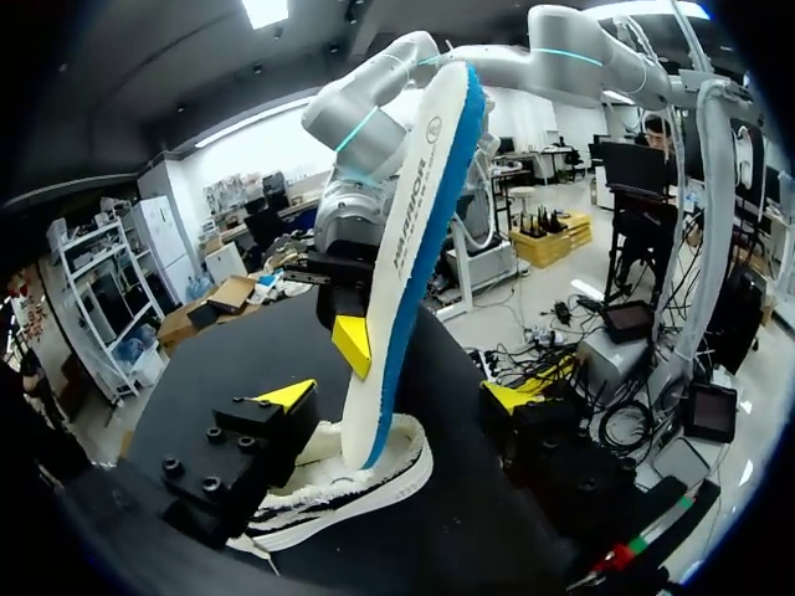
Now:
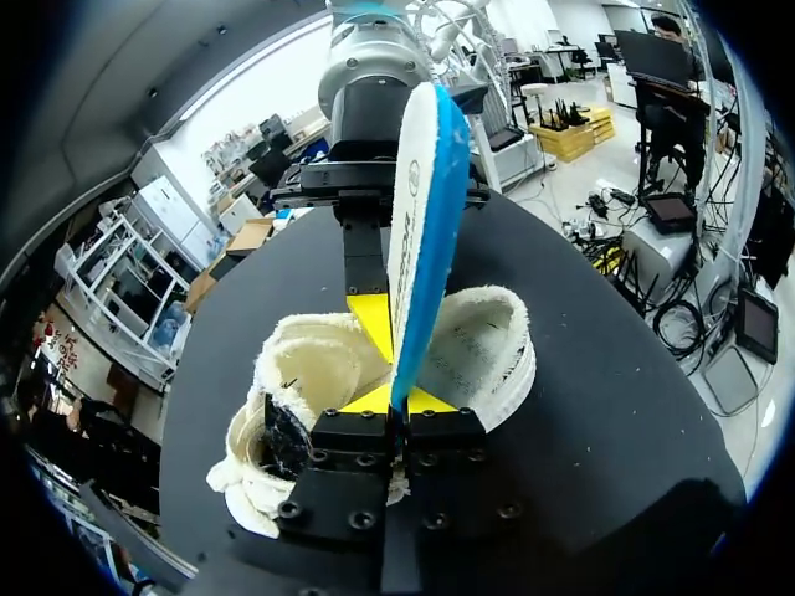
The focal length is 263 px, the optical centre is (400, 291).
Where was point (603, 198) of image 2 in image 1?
[568, 305]
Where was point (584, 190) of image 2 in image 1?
[551, 297]
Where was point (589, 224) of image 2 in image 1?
[549, 331]
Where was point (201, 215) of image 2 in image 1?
[189, 249]
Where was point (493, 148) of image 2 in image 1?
[470, 253]
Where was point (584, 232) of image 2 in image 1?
[544, 339]
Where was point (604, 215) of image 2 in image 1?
[566, 322]
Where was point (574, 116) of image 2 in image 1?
[553, 223]
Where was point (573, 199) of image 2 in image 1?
[539, 305]
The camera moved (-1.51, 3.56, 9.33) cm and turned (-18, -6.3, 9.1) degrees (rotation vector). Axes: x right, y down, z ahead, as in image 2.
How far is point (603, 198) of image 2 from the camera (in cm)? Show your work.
In image 1: (568, 305)
Lens distortion: too large to triangulate
Depth by eye ≈ 115.3 cm
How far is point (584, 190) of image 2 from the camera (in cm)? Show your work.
In image 1: (551, 297)
Lens distortion: too large to triangulate
Depth by eye ≈ 125.7 cm
